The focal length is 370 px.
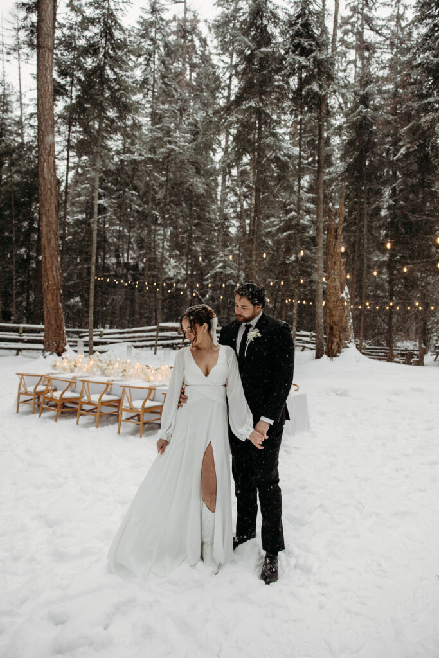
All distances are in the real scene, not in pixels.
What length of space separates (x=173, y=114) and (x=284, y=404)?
19254 millimetres

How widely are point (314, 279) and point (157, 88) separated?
13.6m

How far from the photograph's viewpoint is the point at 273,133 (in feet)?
52.9

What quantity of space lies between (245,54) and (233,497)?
17081 millimetres

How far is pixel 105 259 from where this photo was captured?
922 inches

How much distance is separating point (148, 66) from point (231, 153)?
290 inches

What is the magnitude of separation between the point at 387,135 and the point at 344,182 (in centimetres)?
292

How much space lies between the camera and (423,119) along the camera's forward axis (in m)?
14.2

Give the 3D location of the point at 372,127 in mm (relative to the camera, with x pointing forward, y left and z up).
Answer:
(18141, -7411, 9762)

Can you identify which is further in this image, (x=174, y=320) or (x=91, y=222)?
(x=174, y=320)

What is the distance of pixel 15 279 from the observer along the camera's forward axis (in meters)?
20.4

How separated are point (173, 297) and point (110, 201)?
727 cm

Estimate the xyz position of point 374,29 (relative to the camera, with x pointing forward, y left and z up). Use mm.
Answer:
(20812, -8610, 16667)

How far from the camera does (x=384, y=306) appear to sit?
73.5ft

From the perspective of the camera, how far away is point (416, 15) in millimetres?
16172

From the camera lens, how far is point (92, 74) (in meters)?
14.5

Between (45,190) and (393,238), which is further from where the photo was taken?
(393,238)

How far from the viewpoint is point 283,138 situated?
16.4m

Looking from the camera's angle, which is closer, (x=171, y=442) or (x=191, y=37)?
(x=171, y=442)

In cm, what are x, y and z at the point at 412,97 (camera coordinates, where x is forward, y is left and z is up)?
(1761, -907, 1090)

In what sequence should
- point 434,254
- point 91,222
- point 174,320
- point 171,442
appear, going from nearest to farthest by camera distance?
point 171,442 < point 434,254 < point 91,222 < point 174,320

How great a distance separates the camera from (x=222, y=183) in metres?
24.3

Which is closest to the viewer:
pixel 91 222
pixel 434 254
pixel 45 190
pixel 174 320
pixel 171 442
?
pixel 171 442
